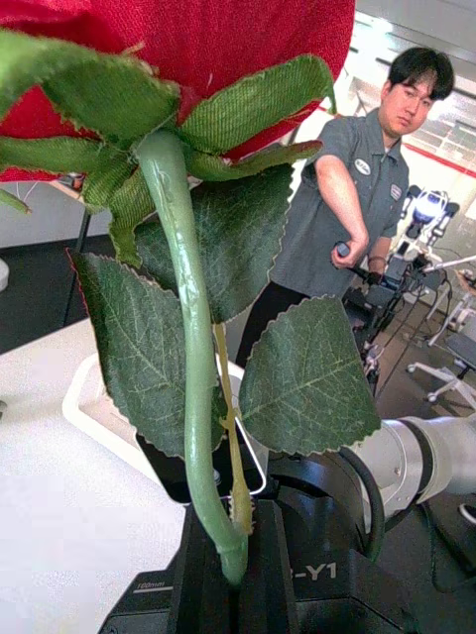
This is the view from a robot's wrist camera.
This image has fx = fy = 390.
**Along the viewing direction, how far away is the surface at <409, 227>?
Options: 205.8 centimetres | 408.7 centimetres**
408.7 centimetres

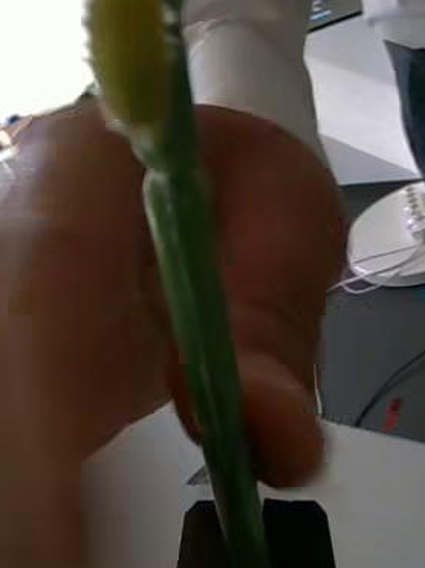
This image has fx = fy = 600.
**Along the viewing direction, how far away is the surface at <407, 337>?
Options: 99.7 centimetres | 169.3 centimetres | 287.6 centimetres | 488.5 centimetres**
169.3 centimetres

